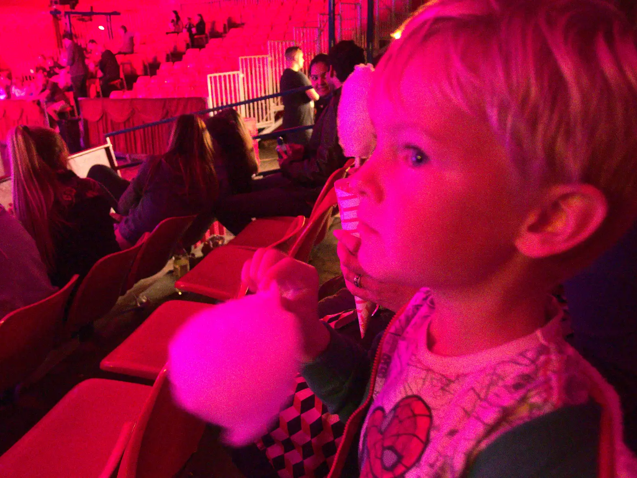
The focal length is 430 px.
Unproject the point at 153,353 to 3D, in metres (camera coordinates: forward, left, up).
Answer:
(1.63, 0.63, -0.44)

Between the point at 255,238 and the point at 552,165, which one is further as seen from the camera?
the point at 255,238

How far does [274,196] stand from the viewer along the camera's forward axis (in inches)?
132

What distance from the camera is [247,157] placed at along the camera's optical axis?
3.50m

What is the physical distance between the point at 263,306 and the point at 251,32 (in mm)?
10815

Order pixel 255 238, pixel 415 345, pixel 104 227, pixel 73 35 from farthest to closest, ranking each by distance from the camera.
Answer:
1. pixel 73 35
2. pixel 255 238
3. pixel 104 227
4. pixel 415 345

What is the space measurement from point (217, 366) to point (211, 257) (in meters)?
1.85

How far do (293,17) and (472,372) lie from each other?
34.9 ft

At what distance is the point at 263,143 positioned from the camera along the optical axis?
26.2 feet

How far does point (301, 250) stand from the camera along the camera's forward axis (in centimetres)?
191

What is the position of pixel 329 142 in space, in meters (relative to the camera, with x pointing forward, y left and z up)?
(2.97, -0.08, 0.67)

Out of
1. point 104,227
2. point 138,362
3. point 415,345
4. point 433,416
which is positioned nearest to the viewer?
point 433,416

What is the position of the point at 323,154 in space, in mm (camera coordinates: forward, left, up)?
(3039, -35, 606)

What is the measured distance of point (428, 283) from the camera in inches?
17.2

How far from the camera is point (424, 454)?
17.8 inches

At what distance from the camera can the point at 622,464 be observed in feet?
1.23

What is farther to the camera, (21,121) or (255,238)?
(21,121)

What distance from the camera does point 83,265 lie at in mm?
2230

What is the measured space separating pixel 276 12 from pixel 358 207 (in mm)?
11053

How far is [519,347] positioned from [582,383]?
7 centimetres

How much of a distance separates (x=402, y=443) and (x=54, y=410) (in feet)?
4.46

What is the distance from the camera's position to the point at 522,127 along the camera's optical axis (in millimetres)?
340

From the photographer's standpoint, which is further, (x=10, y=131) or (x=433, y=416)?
(x=10, y=131)
